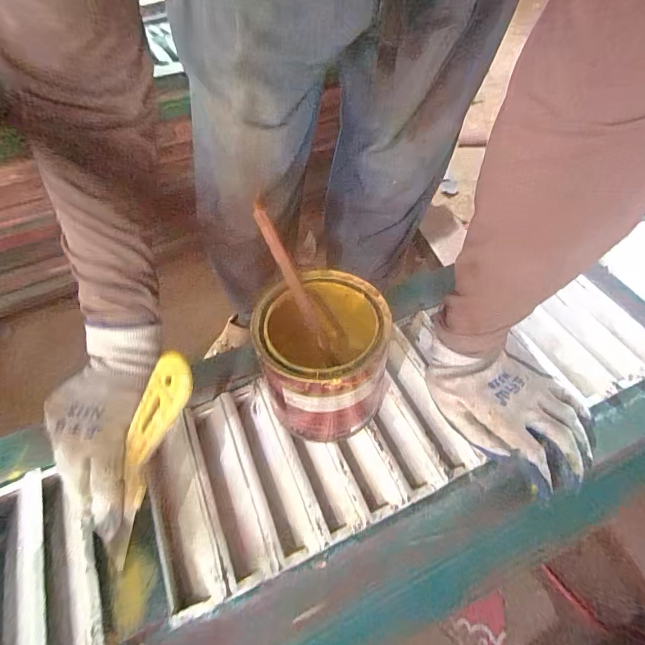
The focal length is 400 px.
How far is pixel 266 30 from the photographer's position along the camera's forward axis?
432mm

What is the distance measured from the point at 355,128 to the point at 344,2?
8.58 inches

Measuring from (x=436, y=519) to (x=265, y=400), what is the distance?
192 millimetres

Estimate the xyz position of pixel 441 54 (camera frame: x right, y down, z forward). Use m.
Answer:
(0.143, -0.321, 0.477)

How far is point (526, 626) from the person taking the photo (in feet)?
2.084

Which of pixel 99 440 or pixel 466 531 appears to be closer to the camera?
pixel 99 440

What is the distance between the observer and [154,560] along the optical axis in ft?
1.095

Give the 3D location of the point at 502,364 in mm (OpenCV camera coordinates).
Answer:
(174, 41, 384)

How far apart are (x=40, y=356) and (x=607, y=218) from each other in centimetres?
115.2

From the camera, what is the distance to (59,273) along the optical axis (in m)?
1.012

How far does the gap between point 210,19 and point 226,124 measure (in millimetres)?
110

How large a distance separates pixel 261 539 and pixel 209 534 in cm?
4.5

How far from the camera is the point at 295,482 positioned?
0.359 metres

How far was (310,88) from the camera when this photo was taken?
51.0 cm

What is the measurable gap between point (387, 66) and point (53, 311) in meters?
0.978

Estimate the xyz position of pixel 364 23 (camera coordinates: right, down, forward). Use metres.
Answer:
(0.045, -0.320, 0.425)

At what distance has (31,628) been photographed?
30.5 centimetres

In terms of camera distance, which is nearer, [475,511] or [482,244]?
[482,244]

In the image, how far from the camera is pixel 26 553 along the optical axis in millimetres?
331

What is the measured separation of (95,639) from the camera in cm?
29.3

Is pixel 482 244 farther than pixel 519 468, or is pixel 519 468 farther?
pixel 519 468

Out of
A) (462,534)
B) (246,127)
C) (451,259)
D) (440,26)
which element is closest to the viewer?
(462,534)

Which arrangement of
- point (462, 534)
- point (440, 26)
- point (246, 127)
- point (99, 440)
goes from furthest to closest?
1. point (246, 127)
2. point (440, 26)
3. point (462, 534)
4. point (99, 440)
